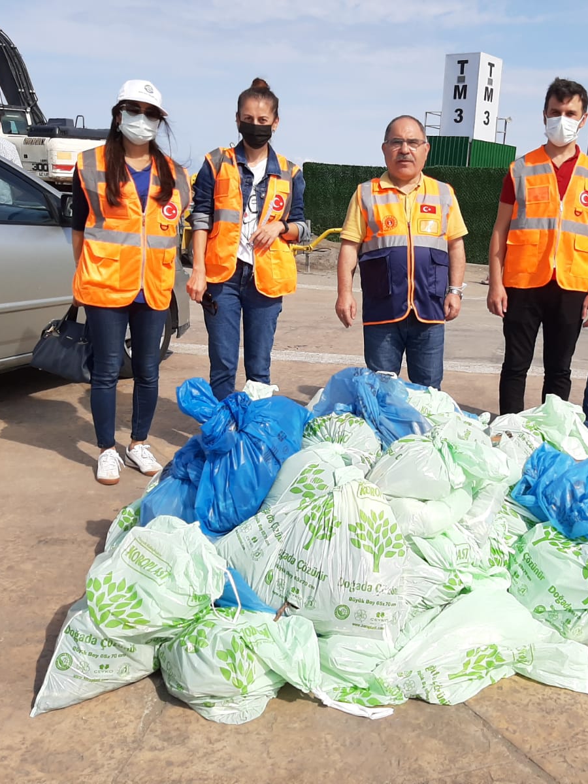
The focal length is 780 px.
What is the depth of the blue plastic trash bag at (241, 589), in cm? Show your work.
Edges: (214, 601), (276, 610)
Actual size ≈ 19.1 cm
Apparent size = √((276 - 214)² + (610 - 601)²) = 63 px
Distance from the camera = focal length × actual size / apparent size = 780 × 19.1 / 63 = 236.5 cm
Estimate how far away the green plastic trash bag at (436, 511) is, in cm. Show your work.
Edges: (393, 512), (472, 501)
Actual size ≈ 26.4 cm
Apparent size = √((472 - 393)² + (512 - 501)²) = 80 px
Distance from the camera = focal length × actual size / apparent size = 780 × 26.4 / 80 = 257.4 cm
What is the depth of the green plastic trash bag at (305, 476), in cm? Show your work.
Edges: (261, 509), (344, 449)
Actual size ≈ 35.9 cm
Apparent size = √((344 - 261)² + (509 - 449)²) = 102 px
Distance from the camera = focal length × actual size / apparent size = 780 × 35.9 / 102 = 274.5 cm
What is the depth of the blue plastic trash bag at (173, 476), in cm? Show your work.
Edges: (197, 435), (185, 521)
Actual size ≈ 32.7 cm
Apparent size = √((197 - 185)² + (521 - 435)²) = 87 px
Distance from the camera = focal length × actual size / apparent size = 780 × 32.7 / 87 = 293.2 cm
